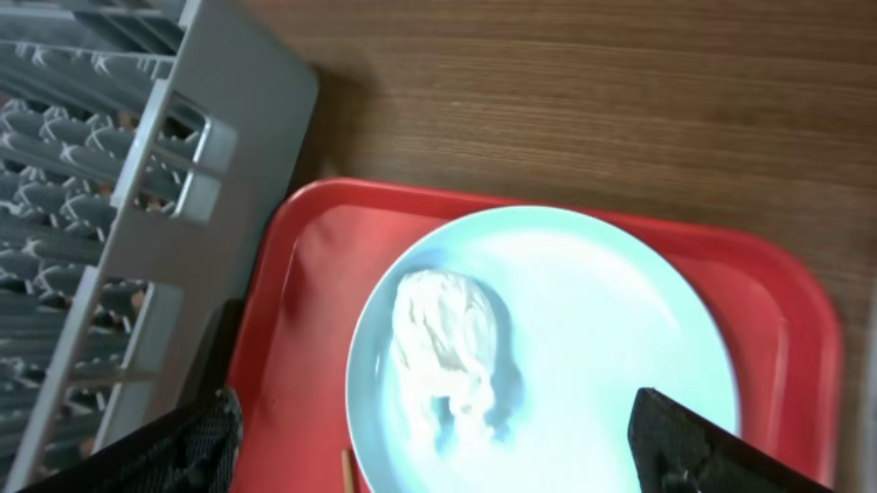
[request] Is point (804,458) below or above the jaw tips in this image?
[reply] below
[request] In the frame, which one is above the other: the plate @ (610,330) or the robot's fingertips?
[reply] the plate @ (610,330)
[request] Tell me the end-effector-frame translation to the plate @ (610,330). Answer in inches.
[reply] right 3.4 inches, then down 2.4 inches, then forward 4.4 inches
